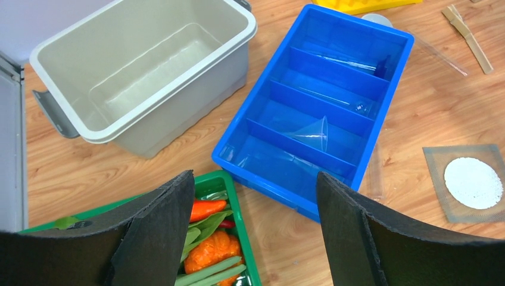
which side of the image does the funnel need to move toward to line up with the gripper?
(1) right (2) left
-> (2)
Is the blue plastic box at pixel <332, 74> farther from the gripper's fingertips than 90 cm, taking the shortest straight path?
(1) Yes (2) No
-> (2)
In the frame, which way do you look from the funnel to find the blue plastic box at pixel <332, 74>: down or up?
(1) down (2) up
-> (2)
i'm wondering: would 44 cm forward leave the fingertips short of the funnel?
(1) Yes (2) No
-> (2)
